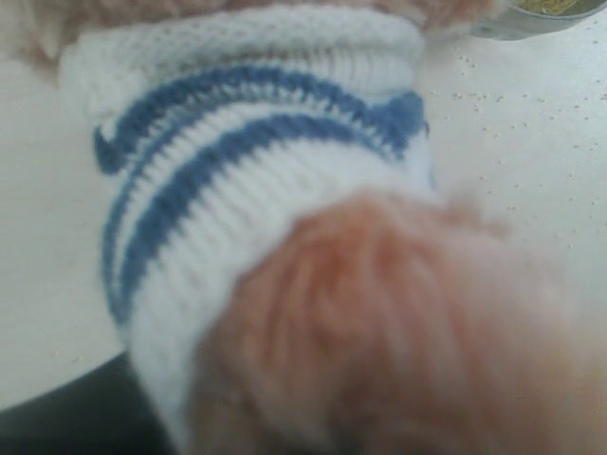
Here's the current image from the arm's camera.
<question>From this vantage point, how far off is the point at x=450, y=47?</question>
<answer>11.7 in</answer>
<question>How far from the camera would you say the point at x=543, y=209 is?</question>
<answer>11.6 in</answer>
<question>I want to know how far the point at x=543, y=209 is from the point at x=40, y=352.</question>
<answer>11.4 in</answer>
